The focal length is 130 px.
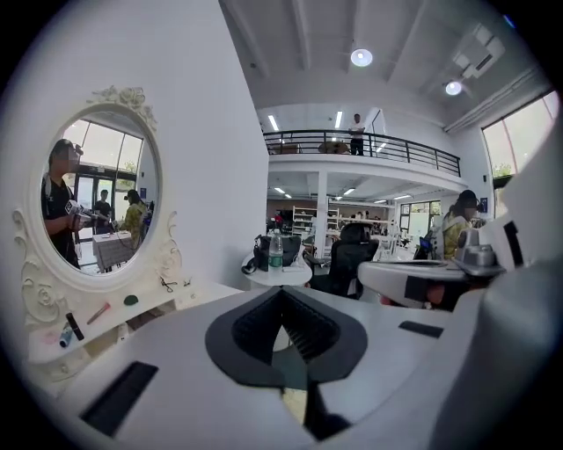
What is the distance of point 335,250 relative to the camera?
1.016 metres

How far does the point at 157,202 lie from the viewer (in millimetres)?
423

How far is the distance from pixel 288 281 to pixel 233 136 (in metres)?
1.131

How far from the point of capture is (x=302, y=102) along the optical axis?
332.7 cm

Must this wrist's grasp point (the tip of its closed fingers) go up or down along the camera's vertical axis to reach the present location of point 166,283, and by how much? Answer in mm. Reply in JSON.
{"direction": "down", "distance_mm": 196}

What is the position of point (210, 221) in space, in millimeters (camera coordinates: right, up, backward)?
(-422, 17, -760)

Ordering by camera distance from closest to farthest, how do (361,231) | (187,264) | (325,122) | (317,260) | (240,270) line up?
(187,264) → (361,231) → (240,270) → (317,260) → (325,122)

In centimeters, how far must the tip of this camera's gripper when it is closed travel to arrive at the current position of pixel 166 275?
62.4

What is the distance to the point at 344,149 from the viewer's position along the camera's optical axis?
128.88 inches

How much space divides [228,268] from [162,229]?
0.617m

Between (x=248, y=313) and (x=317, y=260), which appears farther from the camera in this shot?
(x=317, y=260)

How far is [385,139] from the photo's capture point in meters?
2.942

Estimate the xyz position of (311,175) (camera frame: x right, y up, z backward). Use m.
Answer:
(0.929, 1.441, -3.682)

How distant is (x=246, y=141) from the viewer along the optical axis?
3.650 feet

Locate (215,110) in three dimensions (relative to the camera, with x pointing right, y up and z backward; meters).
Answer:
(-0.405, 0.728, -0.640)

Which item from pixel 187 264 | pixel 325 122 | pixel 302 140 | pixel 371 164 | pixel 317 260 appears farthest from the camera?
pixel 325 122

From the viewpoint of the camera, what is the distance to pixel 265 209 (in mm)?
1845

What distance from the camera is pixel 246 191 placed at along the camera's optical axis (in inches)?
48.18

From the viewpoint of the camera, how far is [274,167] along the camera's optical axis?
3476mm

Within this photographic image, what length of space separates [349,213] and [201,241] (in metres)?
4.069

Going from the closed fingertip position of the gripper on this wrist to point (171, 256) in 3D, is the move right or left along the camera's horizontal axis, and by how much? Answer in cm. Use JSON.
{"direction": "left", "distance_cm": 49.2}

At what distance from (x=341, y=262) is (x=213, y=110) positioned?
1.452 meters

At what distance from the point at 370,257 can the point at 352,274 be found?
0.242 meters

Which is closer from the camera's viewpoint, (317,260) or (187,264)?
(187,264)

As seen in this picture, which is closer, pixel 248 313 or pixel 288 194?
pixel 248 313

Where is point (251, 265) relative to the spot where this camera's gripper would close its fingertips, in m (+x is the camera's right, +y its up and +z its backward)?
(-0.225, -0.258, -0.857)

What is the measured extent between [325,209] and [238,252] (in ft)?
8.733
